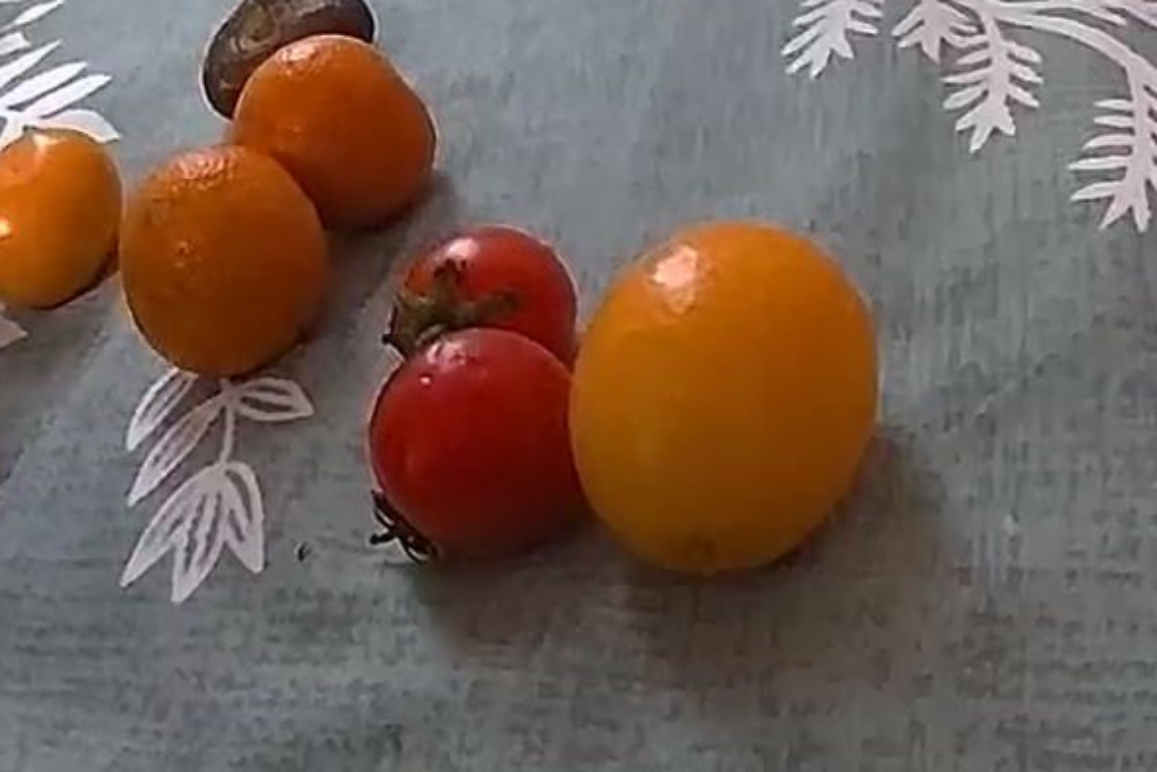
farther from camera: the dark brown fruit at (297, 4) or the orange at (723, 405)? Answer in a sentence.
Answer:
As for the dark brown fruit at (297, 4) and the orange at (723, 405), the farther away is the dark brown fruit.
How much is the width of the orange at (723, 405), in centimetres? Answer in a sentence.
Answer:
The width across the orange at (723, 405) works out to 3.6 centimetres.
